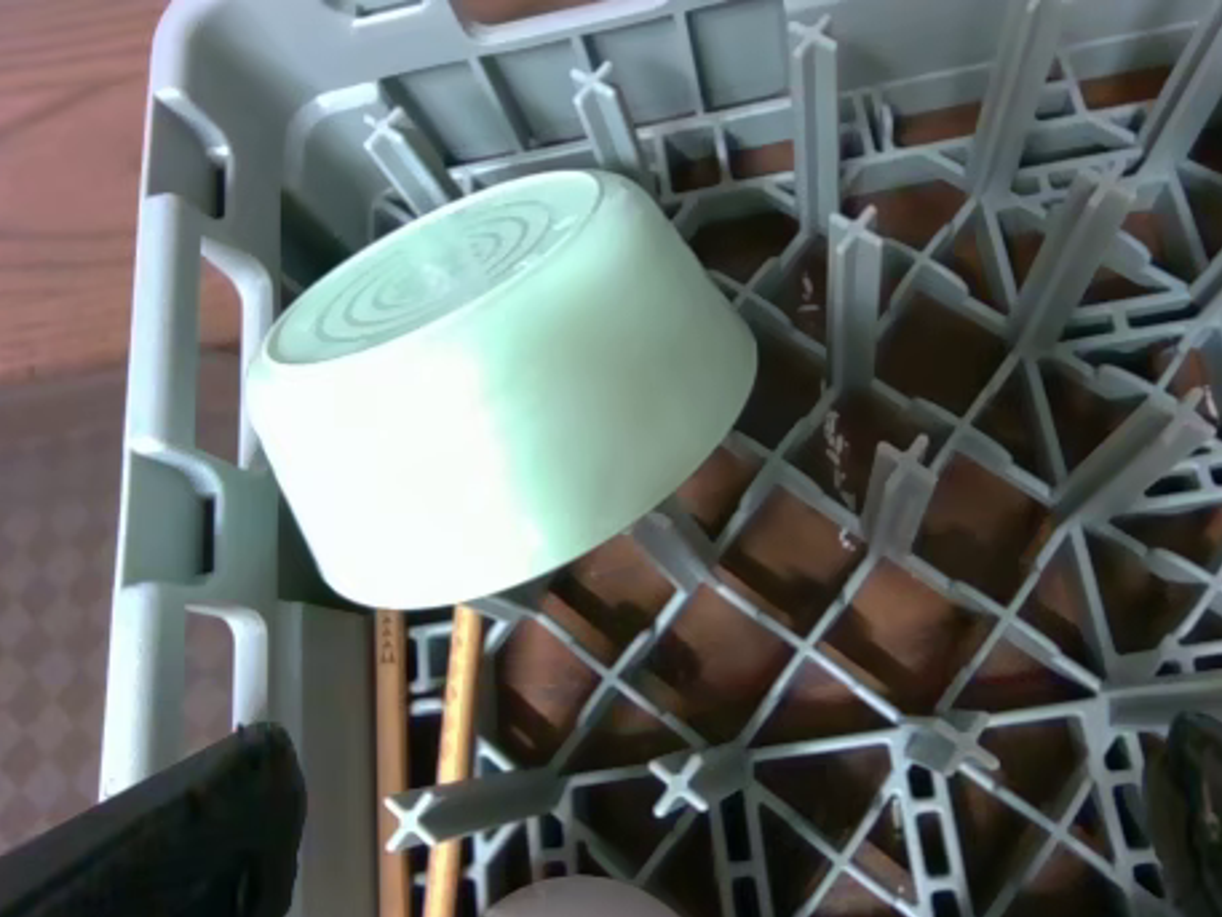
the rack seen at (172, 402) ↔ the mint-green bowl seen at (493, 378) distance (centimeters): 9
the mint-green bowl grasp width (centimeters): 10
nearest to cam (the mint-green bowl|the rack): mint-green bowl
